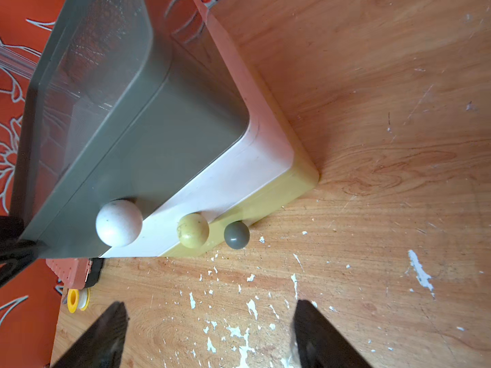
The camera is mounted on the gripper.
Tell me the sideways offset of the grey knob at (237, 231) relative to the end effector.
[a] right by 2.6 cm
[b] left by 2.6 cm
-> a
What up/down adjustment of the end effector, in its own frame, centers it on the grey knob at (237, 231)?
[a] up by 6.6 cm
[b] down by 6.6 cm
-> b
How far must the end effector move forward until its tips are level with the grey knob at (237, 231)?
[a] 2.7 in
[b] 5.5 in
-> b
